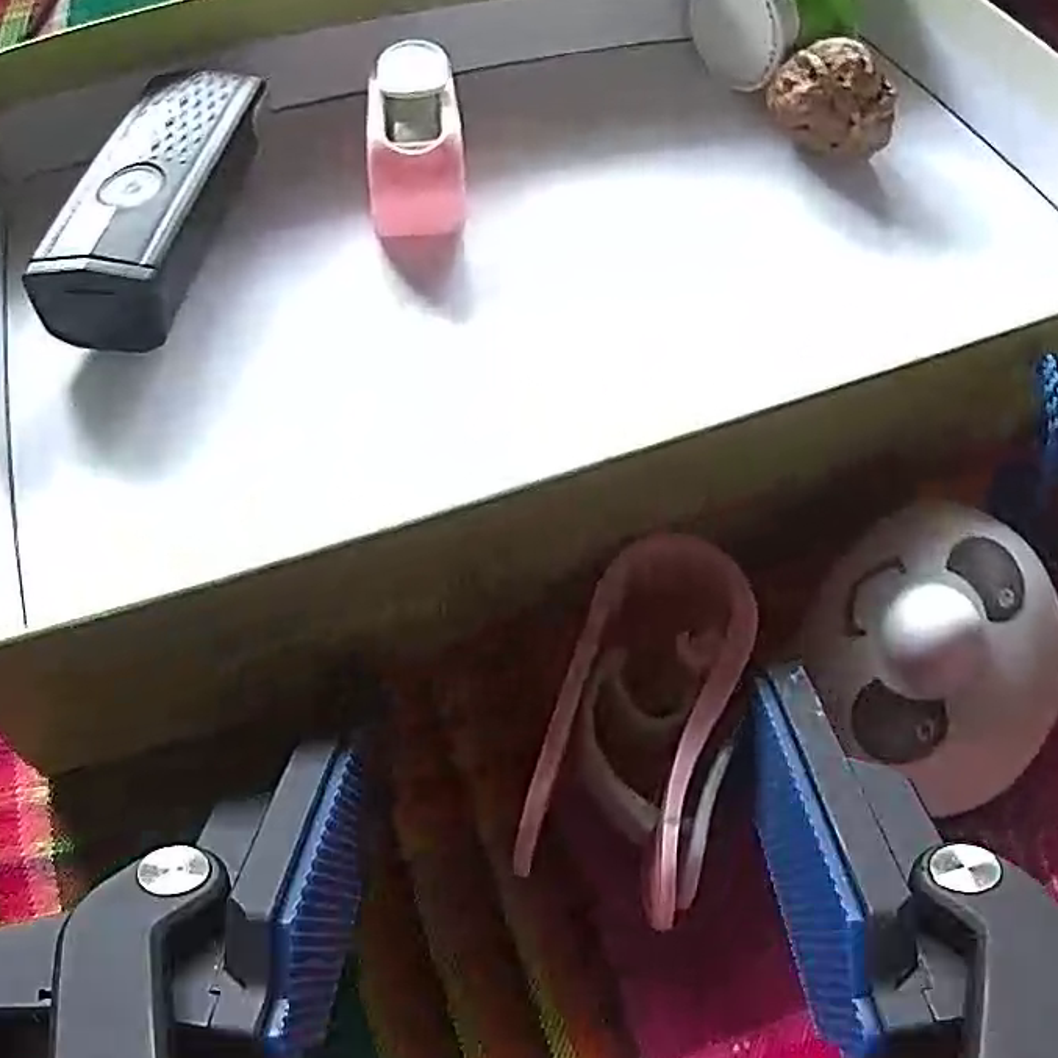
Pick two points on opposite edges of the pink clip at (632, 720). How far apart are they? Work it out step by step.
Real span ≈ 1.9 cm
Edges: (557, 699), (711, 743)
Span in the image = √((711 - 557)² + (743 - 699)²) = 160 px
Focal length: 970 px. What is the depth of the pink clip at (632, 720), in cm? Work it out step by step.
Distance = focal length · real span / span in the image = 970 · 1.9 / 160 = 11.5 cm
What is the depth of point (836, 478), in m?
0.140
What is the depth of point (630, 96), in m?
0.223
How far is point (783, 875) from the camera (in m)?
0.094
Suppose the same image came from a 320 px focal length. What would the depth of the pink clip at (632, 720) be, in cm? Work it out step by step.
Distance = focal length · real span / span in the image = 320 · 1.9 / 160 = 3.8 cm
